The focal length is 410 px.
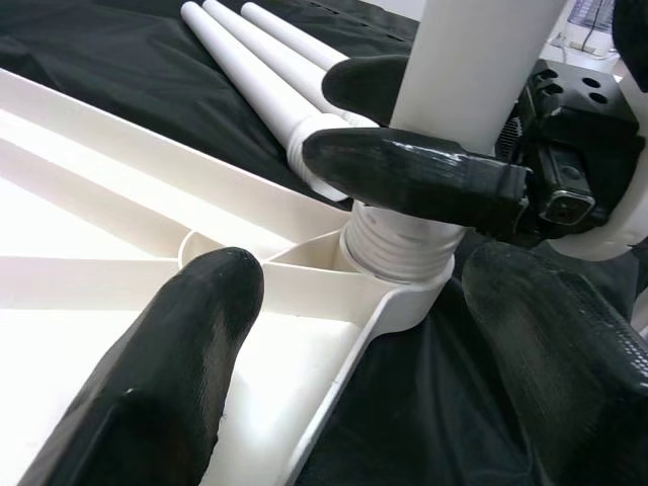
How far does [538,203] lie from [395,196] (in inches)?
1.77

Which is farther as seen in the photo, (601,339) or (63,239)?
(63,239)

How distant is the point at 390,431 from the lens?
176 mm

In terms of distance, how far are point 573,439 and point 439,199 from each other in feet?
0.240

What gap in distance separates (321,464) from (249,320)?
9.7cm

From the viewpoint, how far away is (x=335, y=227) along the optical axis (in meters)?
0.214

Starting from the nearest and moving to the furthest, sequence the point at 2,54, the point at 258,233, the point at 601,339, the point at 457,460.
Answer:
1. the point at 601,339
2. the point at 457,460
3. the point at 258,233
4. the point at 2,54

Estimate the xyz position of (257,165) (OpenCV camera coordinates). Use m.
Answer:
(-0.051, -0.053, 0.289)

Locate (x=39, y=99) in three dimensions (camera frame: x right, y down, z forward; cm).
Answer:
(-18.1, -8.8, 25.5)

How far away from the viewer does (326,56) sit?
417 millimetres

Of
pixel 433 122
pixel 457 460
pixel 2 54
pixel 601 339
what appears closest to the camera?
pixel 601 339

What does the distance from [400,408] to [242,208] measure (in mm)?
128

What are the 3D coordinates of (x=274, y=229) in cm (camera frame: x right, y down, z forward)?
(-3.0, -0.7, 22.3)

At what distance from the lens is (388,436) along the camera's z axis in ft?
0.572

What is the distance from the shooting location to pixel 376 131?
0.127 meters

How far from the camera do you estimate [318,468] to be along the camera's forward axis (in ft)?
0.524

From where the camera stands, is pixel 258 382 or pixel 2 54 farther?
pixel 2 54

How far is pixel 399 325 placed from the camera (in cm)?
19.5

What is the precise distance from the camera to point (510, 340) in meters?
0.080

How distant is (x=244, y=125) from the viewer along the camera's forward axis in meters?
0.323

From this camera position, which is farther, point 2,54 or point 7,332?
point 2,54

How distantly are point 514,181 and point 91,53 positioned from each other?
42.2 cm

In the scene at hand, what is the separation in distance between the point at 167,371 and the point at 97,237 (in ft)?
0.564
